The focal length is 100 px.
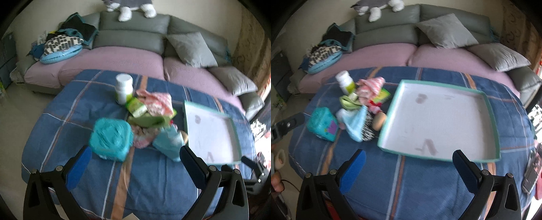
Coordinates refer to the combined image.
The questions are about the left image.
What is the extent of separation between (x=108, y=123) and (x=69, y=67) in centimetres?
67.5

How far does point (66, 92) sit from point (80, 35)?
2.712 ft

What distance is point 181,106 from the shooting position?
1.264ft

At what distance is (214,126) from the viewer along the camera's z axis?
0.332m

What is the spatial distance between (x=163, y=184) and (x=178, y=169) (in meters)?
0.059

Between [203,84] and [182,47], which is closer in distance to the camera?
[203,84]

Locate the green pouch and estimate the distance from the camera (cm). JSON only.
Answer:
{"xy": [148, 120], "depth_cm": 25.5}

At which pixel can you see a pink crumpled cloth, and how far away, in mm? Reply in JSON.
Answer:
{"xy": [142, 138], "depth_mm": 251}

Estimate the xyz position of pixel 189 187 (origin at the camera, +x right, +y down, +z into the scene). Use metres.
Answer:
(0.144, 0.189, 0.198)

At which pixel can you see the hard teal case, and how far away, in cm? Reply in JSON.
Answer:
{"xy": [111, 137], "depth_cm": 19.3}

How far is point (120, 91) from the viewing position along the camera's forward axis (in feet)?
1.031

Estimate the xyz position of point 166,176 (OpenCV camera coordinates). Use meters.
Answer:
(0.079, 0.150, 0.221)

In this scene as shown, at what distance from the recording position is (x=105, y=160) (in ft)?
0.773

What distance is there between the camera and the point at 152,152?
262 millimetres

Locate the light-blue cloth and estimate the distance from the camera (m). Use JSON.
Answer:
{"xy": [167, 144], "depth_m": 0.210}

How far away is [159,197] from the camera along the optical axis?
185mm

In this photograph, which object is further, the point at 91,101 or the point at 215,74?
the point at 215,74

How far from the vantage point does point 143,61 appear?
2.091 feet

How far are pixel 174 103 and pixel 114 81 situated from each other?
0.276 meters

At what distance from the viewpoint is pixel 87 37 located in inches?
30.53

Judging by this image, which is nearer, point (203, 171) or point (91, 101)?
point (203, 171)

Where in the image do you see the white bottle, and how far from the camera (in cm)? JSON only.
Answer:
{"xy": [123, 88], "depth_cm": 30.7}
